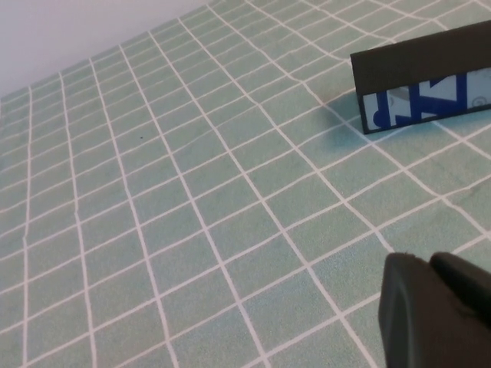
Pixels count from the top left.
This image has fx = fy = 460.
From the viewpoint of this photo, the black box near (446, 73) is 33.4 centimeters away.
